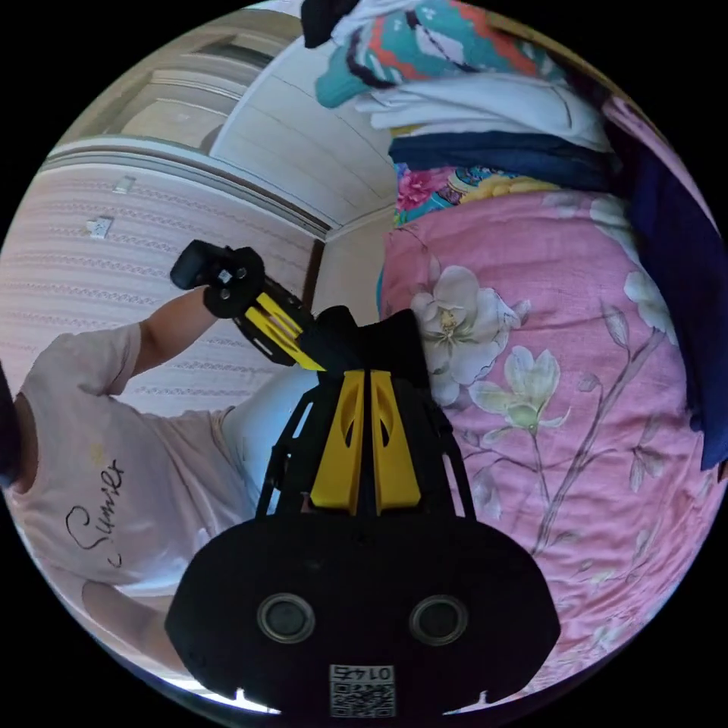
1. What's the camera's distance to the spot at (233,224) in cm?
114.2 centimeters.
2. Does the camera see the spot at (541,418) from a shorter distance than the spot at (488,499)?
Yes.
3. Measure how far the spot at (386,186) and the spot at (233,224) are from each other. In cm, please.
109.6 centimeters.
